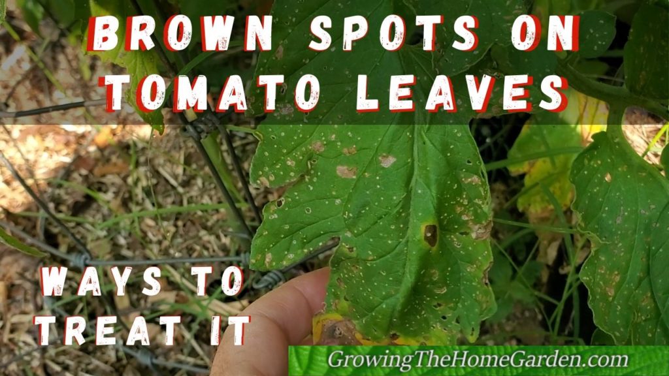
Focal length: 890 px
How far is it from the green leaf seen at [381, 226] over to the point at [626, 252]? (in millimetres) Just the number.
132
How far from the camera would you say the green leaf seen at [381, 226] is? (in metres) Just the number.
0.419
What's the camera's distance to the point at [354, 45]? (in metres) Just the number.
0.412
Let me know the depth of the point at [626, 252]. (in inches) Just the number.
17.9
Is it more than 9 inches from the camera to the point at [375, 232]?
yes
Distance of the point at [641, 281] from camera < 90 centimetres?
yes
